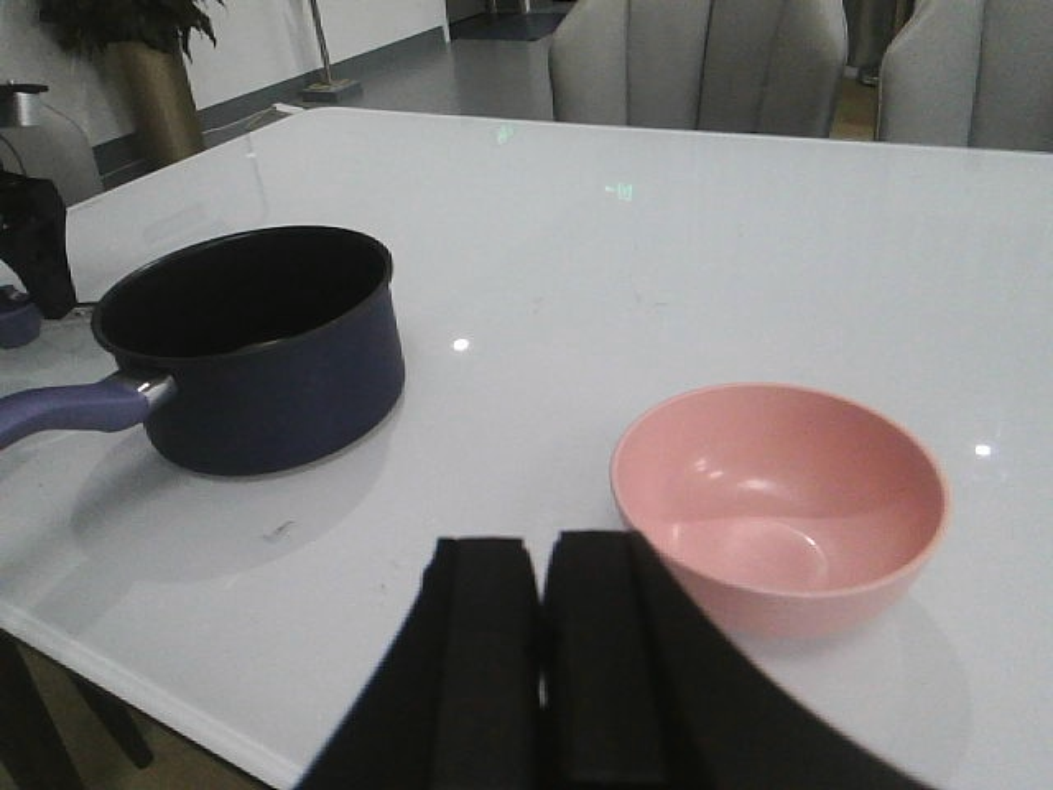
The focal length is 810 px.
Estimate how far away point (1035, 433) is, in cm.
44.7
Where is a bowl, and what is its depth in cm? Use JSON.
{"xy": [792, 509], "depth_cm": 38.5}
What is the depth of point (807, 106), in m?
1.22
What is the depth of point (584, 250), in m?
0.69
